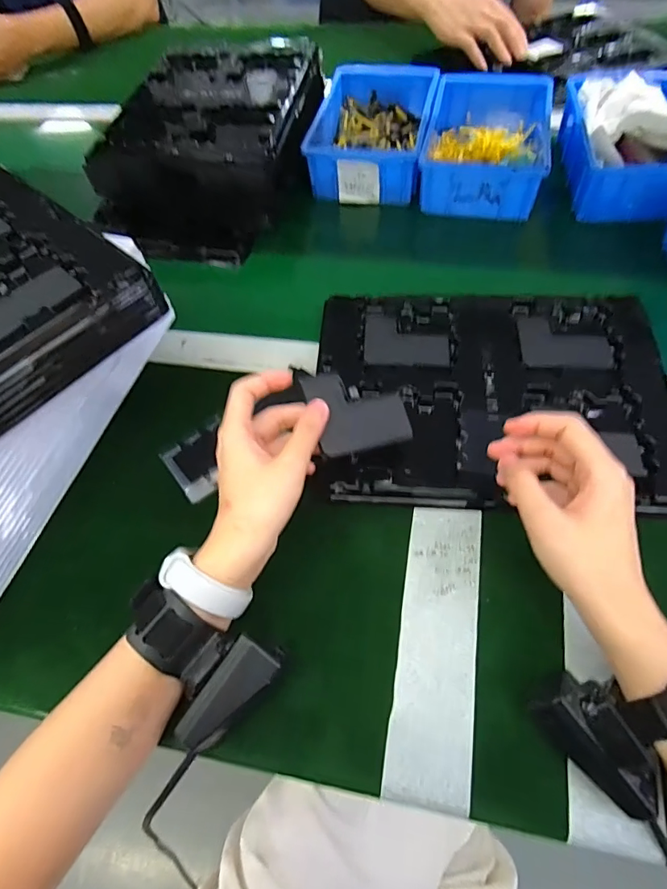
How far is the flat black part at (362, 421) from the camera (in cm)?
35.4
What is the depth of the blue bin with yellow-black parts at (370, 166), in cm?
61.1
